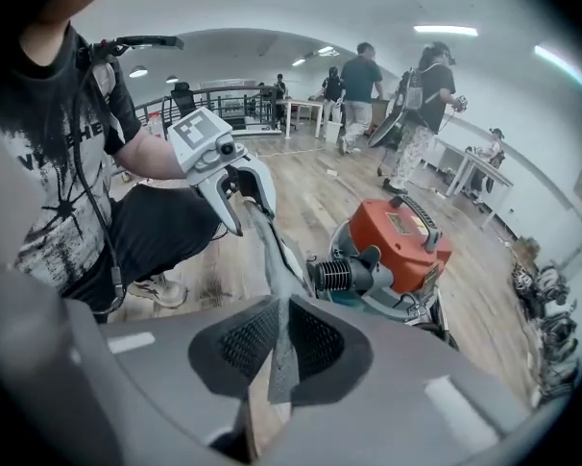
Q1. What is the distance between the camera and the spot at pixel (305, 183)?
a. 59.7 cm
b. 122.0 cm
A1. b

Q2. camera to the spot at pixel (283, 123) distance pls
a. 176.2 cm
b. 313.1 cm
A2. b

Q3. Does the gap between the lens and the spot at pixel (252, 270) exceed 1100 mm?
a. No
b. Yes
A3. a

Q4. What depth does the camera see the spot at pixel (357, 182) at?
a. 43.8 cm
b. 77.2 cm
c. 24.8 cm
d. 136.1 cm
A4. d

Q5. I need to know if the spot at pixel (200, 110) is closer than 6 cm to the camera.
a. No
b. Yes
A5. a

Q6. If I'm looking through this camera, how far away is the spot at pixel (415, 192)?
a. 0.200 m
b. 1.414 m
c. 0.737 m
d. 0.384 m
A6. b

